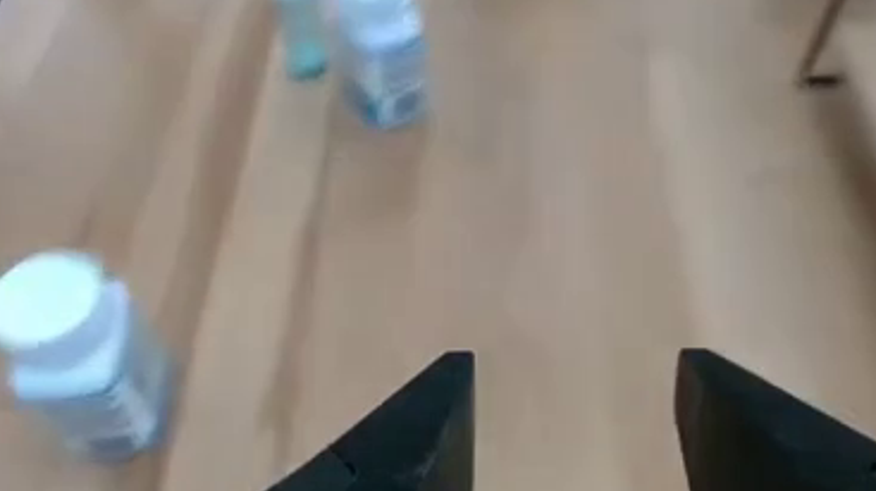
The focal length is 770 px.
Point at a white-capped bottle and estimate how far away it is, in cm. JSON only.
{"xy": [91, 363], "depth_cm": 27.3}
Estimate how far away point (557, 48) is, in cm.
49.5
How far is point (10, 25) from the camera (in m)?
0.486
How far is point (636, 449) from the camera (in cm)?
33.0
